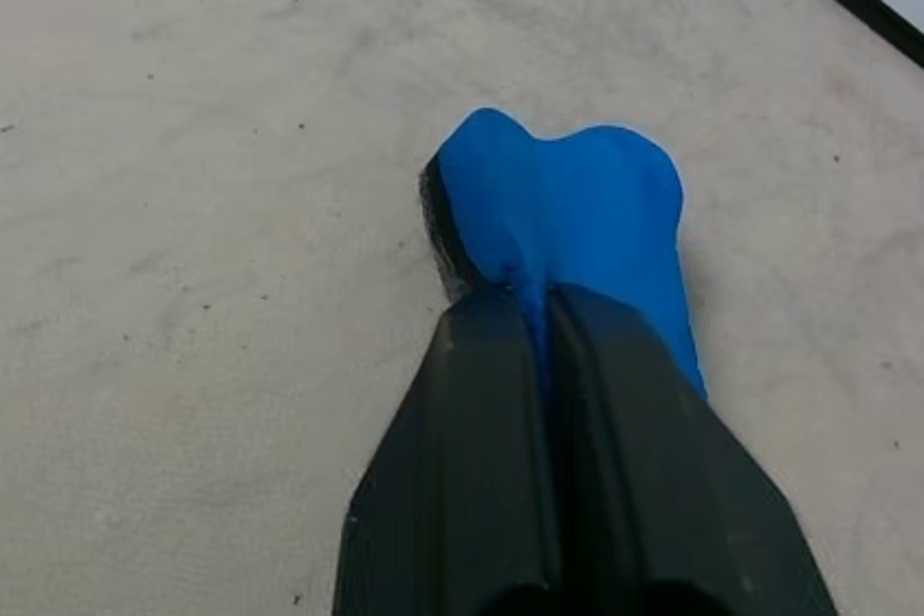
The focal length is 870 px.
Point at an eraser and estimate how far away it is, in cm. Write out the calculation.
Position in the image: (577, 216)
Edge pixels: (421, 185), (681, 267)
Apparent size = sqrt((681 - 421)^2 + (267 - 185)^2) = 273 px
Actual size: about 3.7 cm
Distance from the camera = focal length * actual size / apparent size = 870 * 3.7 / 273 = 11.8 cm
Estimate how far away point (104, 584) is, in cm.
9.5
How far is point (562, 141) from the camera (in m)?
0.121
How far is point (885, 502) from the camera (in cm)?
12.2
